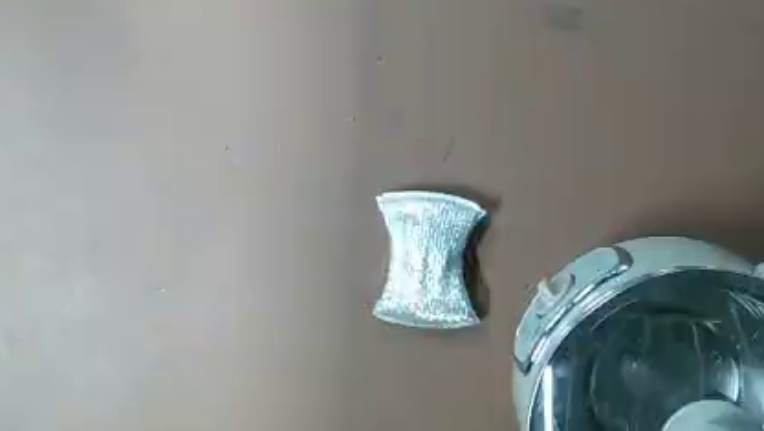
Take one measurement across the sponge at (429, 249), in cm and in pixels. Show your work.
Actual size ≈ 12.1 cm
Edge pixels: (427, 327), (432, 191)
Size in pixels = √((432 − 427)² + (327 − 191)²) = 136 px
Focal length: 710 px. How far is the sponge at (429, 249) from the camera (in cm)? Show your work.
Distance from the camera = focal length × actual size / size in pixels = 710 × 12.1 / 136 = 63.2 cm
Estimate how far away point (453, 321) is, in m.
0.632
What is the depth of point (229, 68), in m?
0.615
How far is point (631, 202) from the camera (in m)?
0.621
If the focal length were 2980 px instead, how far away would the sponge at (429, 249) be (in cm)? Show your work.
Distance from the camera = focal length × actual size / size in pixels = 2980 × 12.1 / 136 = 265.1 cm
